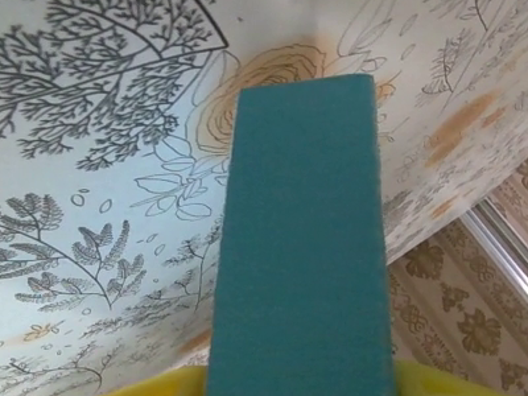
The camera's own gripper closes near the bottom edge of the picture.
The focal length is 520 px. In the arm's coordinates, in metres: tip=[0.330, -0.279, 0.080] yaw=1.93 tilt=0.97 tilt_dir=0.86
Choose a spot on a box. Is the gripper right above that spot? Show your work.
Box: pixel (298, 280)
Where the gripper would land: (128, 138)
Offset right in the image ≈ 0.010 m
Offset up in the image ≈ 0.015 m (measured in the arm's xy plane; from this camera angle, the point appears below the landing spot)
Image right, in the arm's axes = (cos(yaw), sin(yaw)) = (cos(1.93), sin(1.93)) = (-0.352, 0.936)
Image up, in the arm's axes = (-sin(yaw), cos(yaw)) = (-0.936, -0.352)
Move = offset right · image right + offset up · image up = 0.010 · (-0.352, 0.936) + 0.015 · (-0.936, -0.352) = (-0.018, 0.004) m
Target = tip + move = (0.330, -0.279) + (-0.018, 0.004) = (0.312, -0.275) m
Distance to move = √((-0.018)² + 0.004²) = 0.018 m
Lined up (within 0.02 m)? 0.018 < 0.02, so yes
